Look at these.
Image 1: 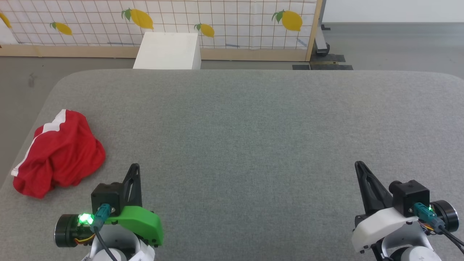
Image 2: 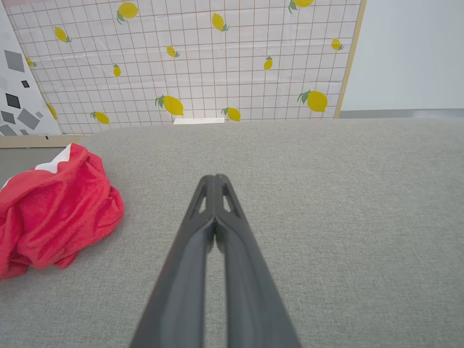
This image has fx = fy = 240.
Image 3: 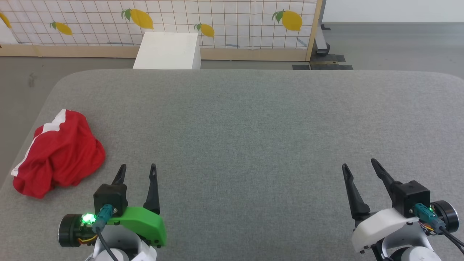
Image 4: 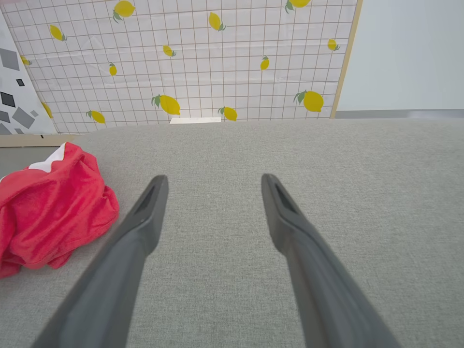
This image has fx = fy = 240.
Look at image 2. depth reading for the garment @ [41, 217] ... 212 millimeters
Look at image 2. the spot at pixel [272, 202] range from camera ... 301 millimeters
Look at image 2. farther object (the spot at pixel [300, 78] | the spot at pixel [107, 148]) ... The spot at pixel [300, 78]
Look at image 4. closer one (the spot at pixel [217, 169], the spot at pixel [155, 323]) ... The spot at pixel [155, 323]
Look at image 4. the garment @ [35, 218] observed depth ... 208 millimeters
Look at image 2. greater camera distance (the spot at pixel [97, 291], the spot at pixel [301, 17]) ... The spot at pixel [301, 17]
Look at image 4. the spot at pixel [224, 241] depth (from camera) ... 258 millimeters
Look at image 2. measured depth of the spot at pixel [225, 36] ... 803 millimeters
